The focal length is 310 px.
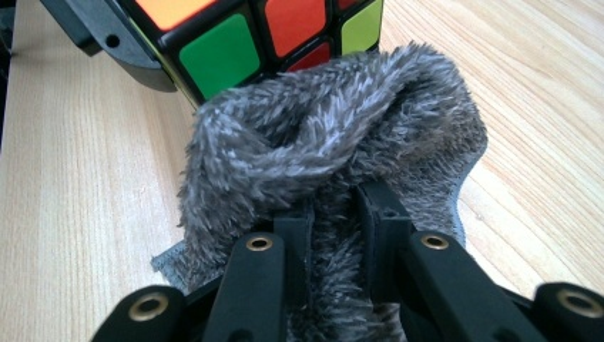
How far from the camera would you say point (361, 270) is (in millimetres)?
86

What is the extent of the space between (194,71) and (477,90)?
0.642 ft

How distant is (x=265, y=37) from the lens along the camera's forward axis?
116mm

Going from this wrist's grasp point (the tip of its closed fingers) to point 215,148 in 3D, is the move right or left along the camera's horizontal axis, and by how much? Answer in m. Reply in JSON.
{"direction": "left", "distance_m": 0.031}

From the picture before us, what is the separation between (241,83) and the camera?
121 millimetres

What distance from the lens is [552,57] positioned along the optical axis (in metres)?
0.233

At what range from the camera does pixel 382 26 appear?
0.823ft

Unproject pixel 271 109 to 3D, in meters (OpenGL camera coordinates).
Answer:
(-0.008, 0.017, -0.086)

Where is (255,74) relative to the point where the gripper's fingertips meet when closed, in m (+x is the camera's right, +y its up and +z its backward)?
(-0.027, 0.045, -0.012)

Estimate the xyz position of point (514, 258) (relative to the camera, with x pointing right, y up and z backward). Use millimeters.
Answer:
(105, -43, -152)

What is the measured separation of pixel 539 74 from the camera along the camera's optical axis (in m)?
0.223

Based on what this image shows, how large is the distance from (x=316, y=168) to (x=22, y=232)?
6.57 inches

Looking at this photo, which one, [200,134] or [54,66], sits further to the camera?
[54,66]

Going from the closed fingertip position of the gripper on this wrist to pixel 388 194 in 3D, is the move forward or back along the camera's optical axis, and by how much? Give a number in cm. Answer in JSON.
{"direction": "back", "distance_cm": 2.9}

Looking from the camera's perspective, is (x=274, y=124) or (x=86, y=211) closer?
(x=274, y=124)

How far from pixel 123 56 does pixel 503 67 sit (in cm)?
24.4

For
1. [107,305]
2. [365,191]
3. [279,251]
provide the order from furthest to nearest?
[107,305]
[365,191]
[279,251]

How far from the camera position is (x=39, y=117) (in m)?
0.195

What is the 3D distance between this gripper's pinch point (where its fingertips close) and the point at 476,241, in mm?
95

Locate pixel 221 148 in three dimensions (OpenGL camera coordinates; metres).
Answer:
(-0.020, 0.006, -0.079)

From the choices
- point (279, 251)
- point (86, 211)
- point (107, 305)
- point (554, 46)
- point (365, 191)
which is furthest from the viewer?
point (554, 46)

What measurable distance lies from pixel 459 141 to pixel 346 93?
0.049 meters

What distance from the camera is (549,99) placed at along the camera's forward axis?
0.210 metres

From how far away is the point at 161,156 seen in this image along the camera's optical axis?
181mm

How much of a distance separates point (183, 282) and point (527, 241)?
0.171m

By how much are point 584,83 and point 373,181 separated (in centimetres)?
23.0

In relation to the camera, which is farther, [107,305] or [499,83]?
[499,83]
